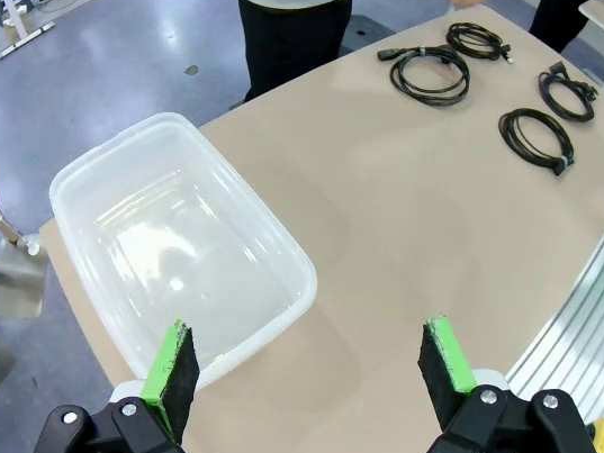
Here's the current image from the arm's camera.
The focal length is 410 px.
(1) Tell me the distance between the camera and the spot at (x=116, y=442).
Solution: About 9.0 cm
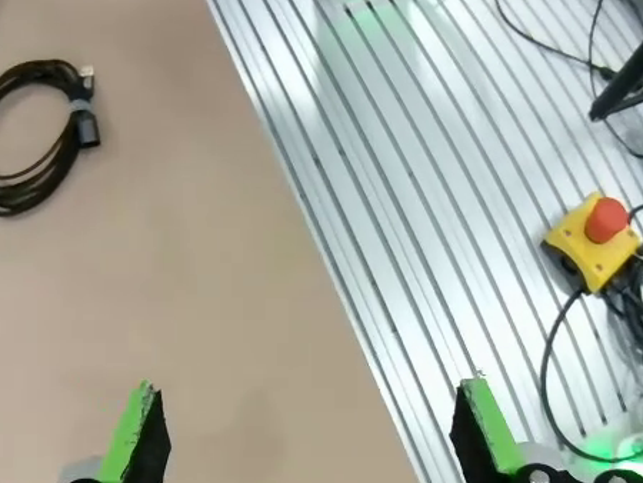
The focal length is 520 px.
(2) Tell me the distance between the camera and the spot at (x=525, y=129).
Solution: About 58.3 cm
